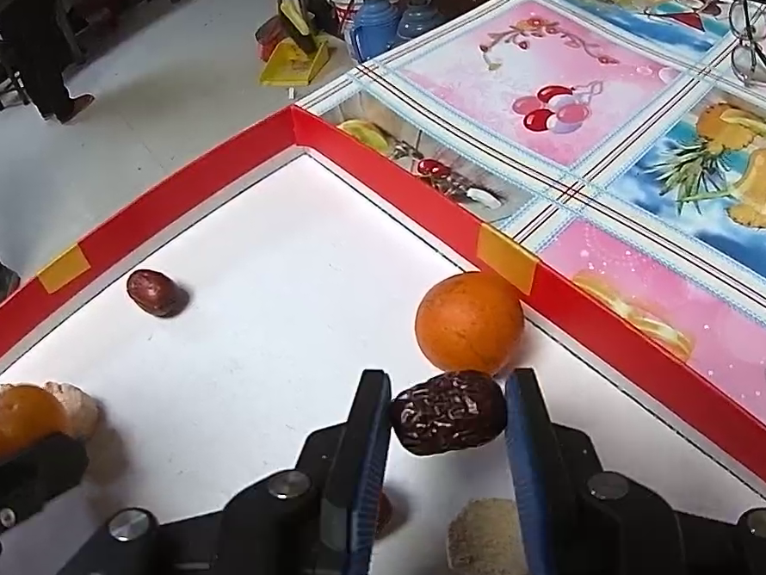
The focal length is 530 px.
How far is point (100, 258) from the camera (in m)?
0.191
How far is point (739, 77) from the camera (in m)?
0.266
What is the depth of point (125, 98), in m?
1.994
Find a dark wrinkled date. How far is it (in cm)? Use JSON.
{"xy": [450, 414], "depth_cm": 11.0}
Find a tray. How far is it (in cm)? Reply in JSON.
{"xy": [665, 375], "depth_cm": 13.4}
